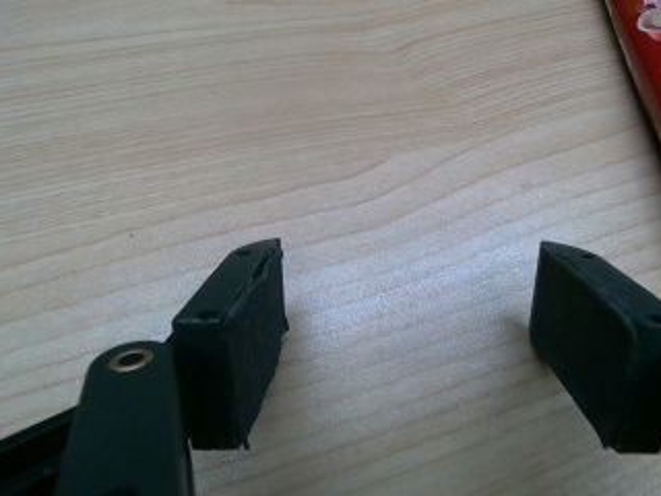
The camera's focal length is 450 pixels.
Is it the surface at (83, 151) or the surface at (267, 362) that's farther from the camera?
=> surface at (83, 151)
Which is the closer of the two, the surface at (73, 335) or the surface at (176, 189)?
=> surface at (73, 335)
Which is closer to the camera if you compare the surface at (447, 404) and the surface at (292, 249)?
=> surface at (447, 404)
Report the depth value at the surface at (606, 240). (in cm)
=> 11.6
Tell me how far it is between the surface at (73, 335) and the surface at (83, 151). (in cm)
=> 6.0
